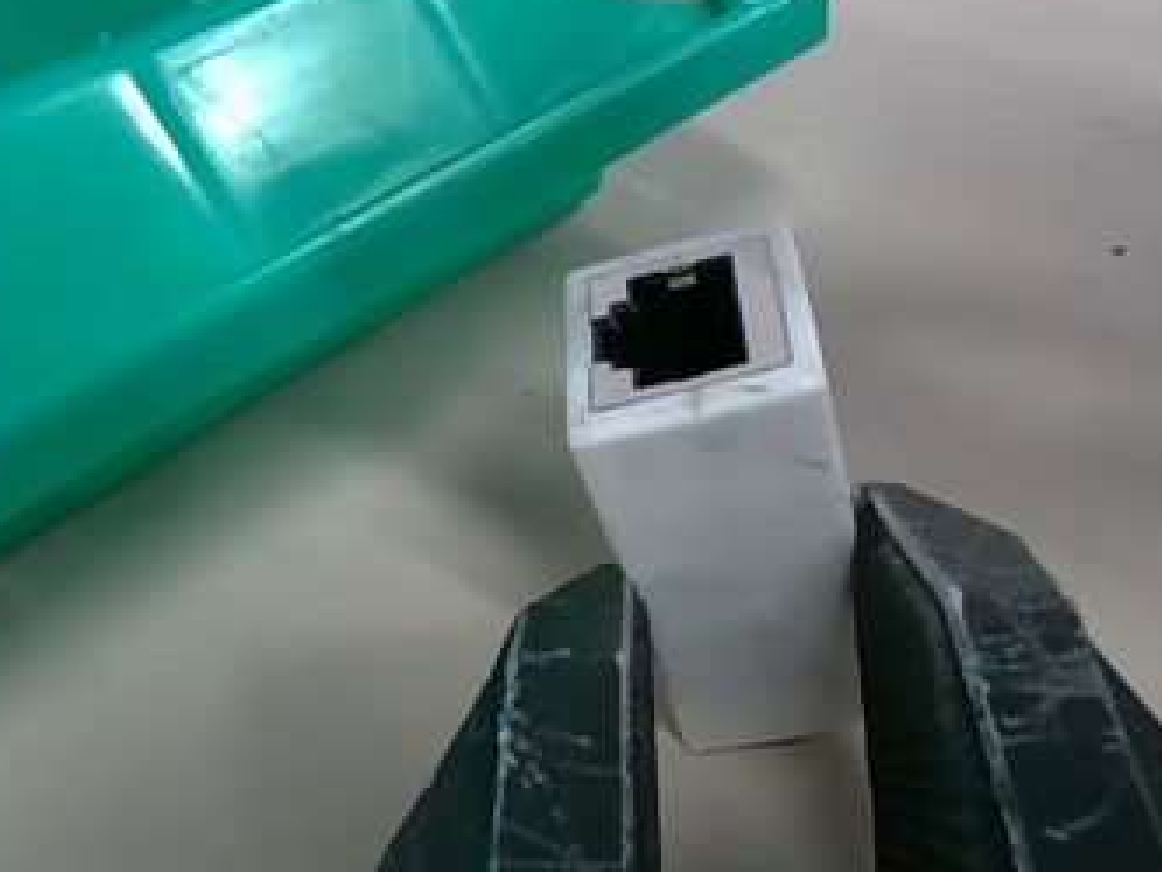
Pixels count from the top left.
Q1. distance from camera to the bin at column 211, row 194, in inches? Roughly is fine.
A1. 5 in

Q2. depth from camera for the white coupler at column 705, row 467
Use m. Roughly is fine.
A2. 0.09 m

